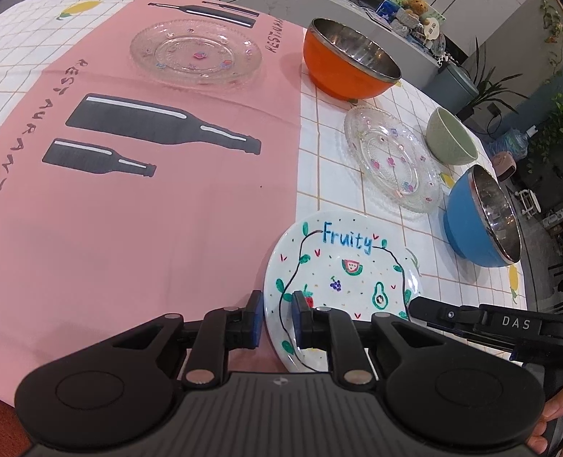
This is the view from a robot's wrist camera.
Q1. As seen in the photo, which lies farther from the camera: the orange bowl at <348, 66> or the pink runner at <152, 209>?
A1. orange bowl

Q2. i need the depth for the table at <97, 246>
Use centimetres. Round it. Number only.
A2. 14

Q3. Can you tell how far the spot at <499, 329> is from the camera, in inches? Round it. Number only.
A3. 5

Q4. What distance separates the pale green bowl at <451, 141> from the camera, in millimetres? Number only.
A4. 311

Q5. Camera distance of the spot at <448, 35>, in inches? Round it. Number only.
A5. 47

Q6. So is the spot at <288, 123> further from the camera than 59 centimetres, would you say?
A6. No.

